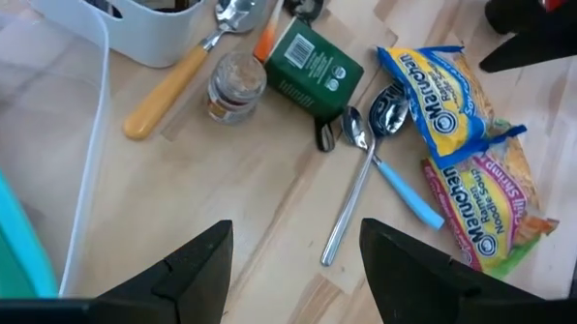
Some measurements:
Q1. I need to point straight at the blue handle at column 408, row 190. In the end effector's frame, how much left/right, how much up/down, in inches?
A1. Right: 5.1 inches / down: 2.5 inches

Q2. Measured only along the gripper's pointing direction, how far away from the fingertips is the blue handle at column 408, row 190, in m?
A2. 0.197 meters

